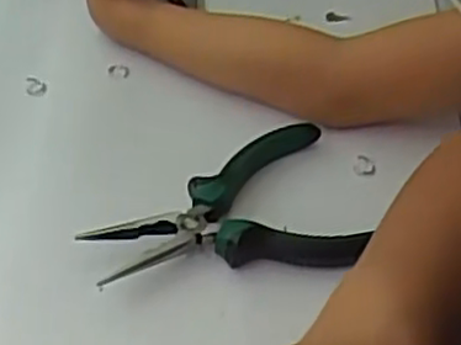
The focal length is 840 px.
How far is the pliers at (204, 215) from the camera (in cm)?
44.9
